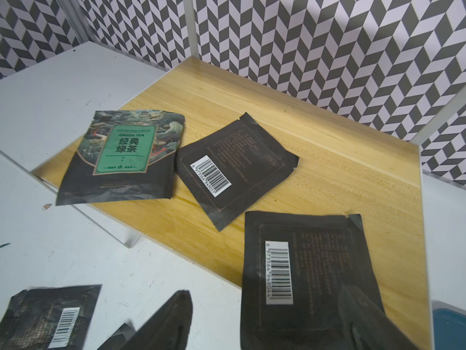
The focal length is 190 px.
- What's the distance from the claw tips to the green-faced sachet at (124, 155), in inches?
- 5 in
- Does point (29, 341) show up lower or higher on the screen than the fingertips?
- lower
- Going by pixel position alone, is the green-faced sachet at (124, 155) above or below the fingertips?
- above
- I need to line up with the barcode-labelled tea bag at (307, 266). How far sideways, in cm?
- right: 4 cm
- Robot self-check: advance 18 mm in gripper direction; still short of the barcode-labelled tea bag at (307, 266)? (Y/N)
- Y
